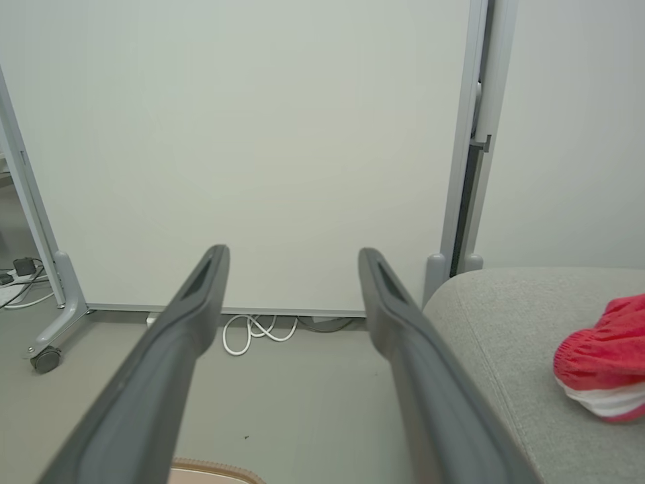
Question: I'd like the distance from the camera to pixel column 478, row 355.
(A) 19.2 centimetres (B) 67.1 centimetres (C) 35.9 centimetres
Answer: C

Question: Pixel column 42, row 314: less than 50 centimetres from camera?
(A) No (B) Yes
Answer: A

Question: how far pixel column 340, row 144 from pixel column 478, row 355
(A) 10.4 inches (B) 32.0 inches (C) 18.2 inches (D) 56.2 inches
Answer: C

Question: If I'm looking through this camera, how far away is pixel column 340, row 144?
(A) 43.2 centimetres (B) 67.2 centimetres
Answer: B

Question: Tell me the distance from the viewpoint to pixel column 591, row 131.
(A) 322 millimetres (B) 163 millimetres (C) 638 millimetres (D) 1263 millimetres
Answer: C

